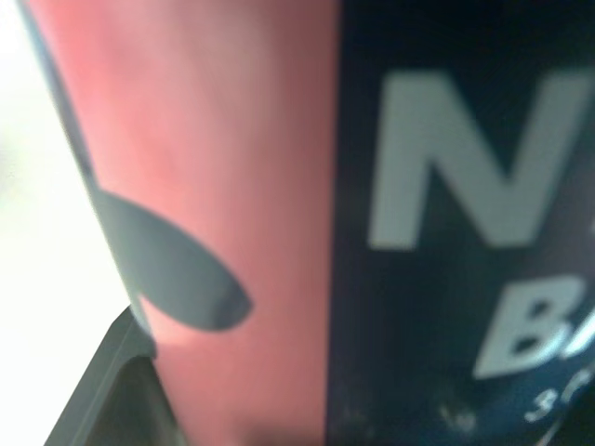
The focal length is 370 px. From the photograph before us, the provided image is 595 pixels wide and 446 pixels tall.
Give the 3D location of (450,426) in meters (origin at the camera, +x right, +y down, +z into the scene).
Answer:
(0.036, 0.048, 0.085)

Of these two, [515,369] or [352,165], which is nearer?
[352,165]

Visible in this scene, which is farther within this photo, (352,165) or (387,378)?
(387,378)

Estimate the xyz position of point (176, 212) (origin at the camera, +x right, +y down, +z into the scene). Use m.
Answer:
(-0.021, -0.002, 0.063)

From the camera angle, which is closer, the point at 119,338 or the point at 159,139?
the point at 159,139

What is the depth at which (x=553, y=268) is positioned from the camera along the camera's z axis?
0.062m

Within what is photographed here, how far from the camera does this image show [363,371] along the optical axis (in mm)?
75

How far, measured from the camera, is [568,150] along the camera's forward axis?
53 mm

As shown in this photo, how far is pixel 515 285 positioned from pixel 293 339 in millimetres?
42

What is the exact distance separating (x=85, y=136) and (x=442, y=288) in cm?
6.8

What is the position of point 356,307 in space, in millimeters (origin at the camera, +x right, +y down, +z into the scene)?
(11, 15, 66)

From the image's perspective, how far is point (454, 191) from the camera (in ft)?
0.183

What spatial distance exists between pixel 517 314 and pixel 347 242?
36 mm

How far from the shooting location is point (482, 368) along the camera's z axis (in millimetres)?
74

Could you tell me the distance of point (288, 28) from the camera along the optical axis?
1.81 inches

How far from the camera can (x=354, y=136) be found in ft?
0.171

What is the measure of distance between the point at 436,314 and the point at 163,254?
0.052m

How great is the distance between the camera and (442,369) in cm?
7.4

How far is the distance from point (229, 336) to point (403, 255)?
0.127 ft

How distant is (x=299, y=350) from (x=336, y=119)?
1.80 inches

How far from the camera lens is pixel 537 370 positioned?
0.075 m
